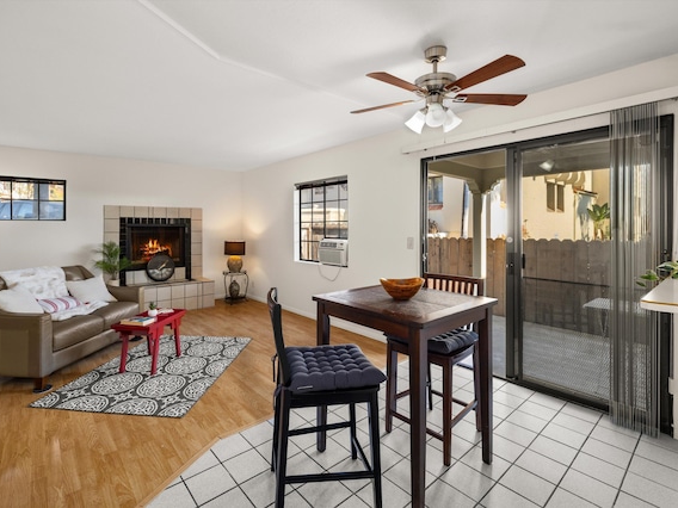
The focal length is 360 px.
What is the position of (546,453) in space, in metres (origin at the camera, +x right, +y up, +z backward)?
(1.20, -1.16, -2.15)

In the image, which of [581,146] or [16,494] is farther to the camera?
[581,146]

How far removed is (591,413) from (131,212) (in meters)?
6.01

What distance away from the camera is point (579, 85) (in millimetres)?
2717

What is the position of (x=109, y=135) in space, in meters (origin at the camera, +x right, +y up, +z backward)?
(-2.66, 1.37, -4.10)

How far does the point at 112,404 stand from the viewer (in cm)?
259

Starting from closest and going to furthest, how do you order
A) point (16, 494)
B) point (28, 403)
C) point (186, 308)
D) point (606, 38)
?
point (16, 494) < point (606, 38) < point (28, 403) < point (186, 308)

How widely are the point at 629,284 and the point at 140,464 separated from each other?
127 inches

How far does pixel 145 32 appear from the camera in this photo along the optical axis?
205 centimetres

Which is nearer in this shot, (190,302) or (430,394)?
(430,394)

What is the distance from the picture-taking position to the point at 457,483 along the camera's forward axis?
6.15ft

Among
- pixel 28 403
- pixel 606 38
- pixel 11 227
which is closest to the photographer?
pixel 606 38

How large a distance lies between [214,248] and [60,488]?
4.87m

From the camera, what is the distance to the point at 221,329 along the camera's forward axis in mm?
4571

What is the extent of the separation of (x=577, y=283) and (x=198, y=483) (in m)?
2.91

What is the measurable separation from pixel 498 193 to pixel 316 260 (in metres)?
2.81

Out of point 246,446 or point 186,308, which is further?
point 186,308

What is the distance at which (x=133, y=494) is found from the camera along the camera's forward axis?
173 centimetres

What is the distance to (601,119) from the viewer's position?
263 cm

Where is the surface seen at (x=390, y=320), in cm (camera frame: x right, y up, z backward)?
(24, -31, -171)

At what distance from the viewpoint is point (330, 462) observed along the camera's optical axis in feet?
6.63

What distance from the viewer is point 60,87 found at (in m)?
2.77

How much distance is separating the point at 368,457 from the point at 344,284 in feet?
8.94
